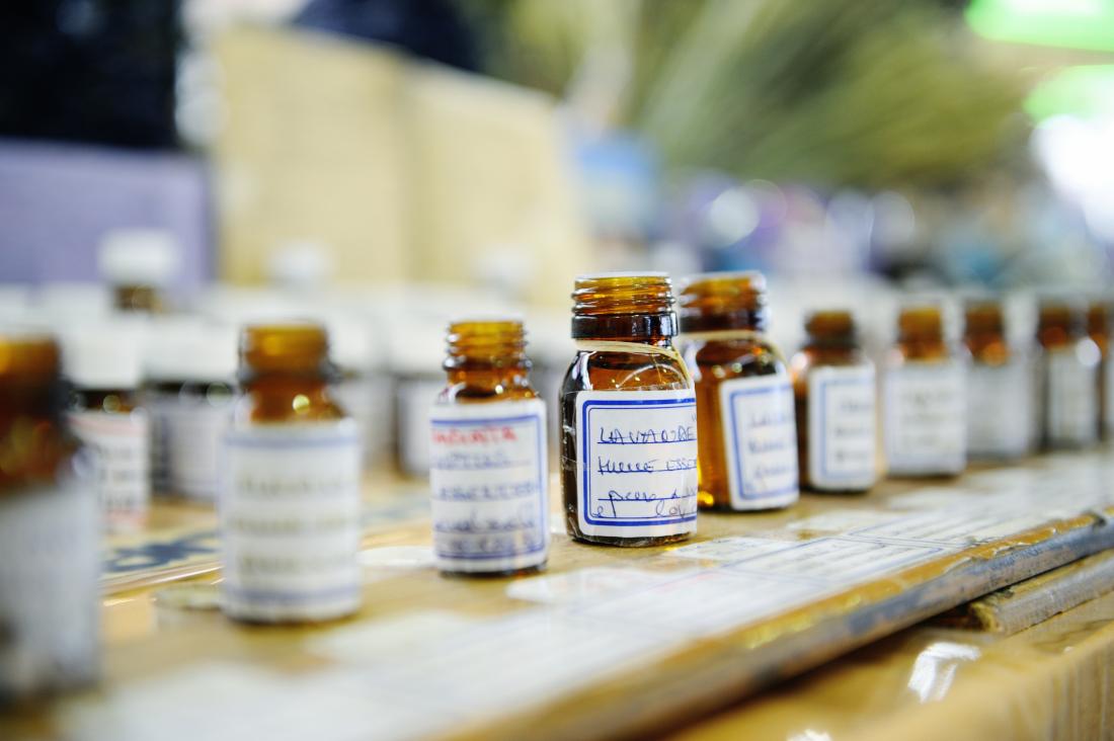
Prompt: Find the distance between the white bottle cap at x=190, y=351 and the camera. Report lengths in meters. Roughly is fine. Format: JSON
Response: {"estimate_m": 0.49}

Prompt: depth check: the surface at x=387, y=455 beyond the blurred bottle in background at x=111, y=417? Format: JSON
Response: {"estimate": true}

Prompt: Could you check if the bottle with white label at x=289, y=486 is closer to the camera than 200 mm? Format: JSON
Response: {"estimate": false}

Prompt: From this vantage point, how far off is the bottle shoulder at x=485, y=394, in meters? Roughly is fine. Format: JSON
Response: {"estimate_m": 0.36}

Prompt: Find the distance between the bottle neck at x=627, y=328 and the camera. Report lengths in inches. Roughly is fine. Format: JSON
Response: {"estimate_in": 15}

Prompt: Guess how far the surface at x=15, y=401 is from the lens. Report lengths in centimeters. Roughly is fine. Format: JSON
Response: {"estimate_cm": 29}

